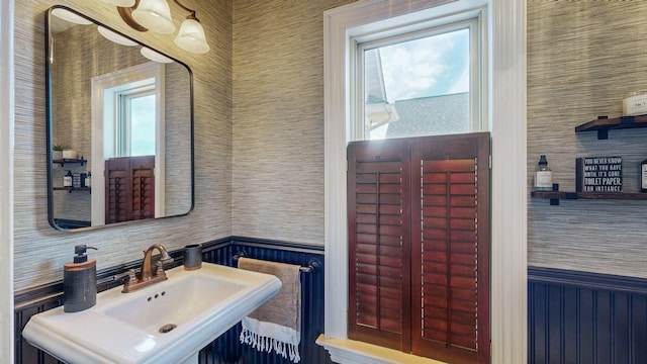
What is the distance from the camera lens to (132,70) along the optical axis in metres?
1.10

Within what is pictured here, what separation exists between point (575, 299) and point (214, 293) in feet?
4.55

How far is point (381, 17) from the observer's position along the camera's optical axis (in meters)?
1.23

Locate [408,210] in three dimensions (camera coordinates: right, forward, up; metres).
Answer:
(0.37, 1.17, -0.13)

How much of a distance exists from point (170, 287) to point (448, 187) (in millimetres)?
1202

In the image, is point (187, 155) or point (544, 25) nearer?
point (544, 25)

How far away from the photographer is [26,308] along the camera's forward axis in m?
0.80

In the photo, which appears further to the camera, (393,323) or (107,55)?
(393,323)

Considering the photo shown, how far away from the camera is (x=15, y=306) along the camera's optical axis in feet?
2.54

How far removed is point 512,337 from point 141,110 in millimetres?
1743

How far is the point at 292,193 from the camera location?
1404 mm

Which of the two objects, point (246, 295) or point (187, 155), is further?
point (187, 155)

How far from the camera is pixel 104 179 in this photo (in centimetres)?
101

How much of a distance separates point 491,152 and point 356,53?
32.4 inches

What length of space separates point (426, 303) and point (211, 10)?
179 cm

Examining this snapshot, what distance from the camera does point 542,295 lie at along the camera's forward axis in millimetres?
1021

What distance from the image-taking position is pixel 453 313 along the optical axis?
3.67 ft

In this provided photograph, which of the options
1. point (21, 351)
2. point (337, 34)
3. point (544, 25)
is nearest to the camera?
point (21, 351)

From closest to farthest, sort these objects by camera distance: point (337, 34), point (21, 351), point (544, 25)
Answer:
point (21, 351) < point (544, 25) < point (337, 34)

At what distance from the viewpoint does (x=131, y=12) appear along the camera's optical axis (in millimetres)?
1057

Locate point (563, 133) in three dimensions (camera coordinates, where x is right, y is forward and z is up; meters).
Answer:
(0.88, 0.99, 0.18)

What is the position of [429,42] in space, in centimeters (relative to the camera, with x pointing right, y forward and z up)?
(51, 130, 67)

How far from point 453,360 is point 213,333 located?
97 centimetres
